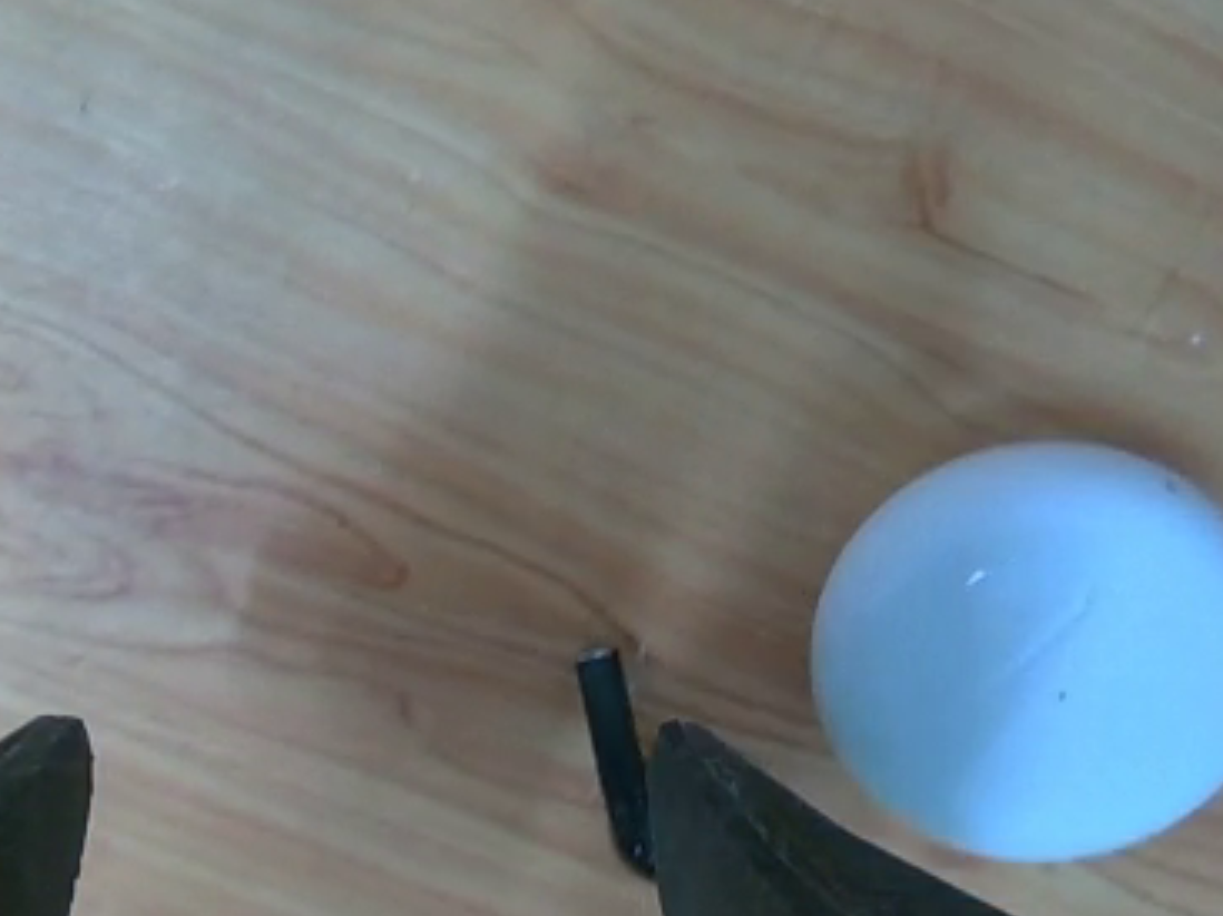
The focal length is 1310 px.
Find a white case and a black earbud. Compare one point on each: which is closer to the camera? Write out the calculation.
White case: pixel (1050, 650), depth ≈ 13.9 cm
Black earbud: pixel (613, 757), depth ≈ 17.2 cm
Depths: 13.9 < 17.2
Closer to the camera: white case
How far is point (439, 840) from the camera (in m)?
0.184
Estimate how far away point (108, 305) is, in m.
0.164
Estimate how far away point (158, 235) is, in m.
0.160
